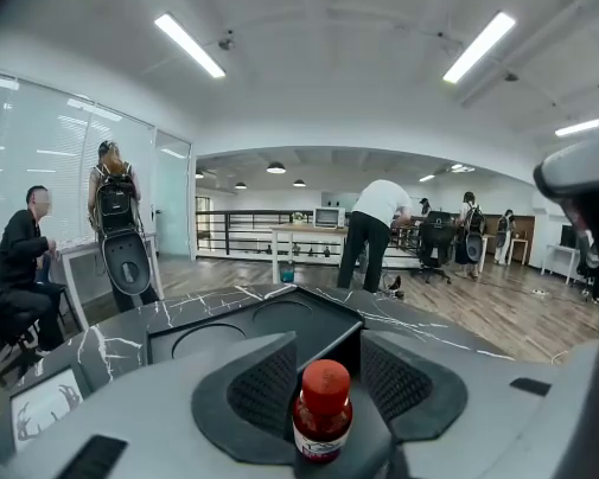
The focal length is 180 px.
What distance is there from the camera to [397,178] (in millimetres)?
4787

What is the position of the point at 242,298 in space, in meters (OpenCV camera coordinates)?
(-0.147, 0.148, 0.440)

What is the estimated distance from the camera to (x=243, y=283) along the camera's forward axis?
236.5cm

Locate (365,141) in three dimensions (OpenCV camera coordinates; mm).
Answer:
(1107, -1726, 2765)

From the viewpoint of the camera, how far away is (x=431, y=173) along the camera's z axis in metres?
4.249

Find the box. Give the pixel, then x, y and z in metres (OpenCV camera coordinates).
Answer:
[252,323], at (-0.065, 0.110, 0.223)

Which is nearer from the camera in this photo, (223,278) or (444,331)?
(444,331)

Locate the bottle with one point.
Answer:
[324, 413]

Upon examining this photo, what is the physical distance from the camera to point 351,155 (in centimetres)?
424.9

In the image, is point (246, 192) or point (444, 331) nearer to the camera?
point (444, 331)

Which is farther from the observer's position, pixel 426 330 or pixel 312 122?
pixel 312 122

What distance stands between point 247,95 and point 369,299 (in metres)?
4.155

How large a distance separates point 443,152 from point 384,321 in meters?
3.733

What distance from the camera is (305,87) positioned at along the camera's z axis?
279.2 centimetres

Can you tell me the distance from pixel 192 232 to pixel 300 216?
7.845 ft

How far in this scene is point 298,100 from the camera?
2862mm

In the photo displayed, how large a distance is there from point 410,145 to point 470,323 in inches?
115.67

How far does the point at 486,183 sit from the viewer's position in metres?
3.538

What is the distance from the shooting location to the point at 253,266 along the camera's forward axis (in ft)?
10.396
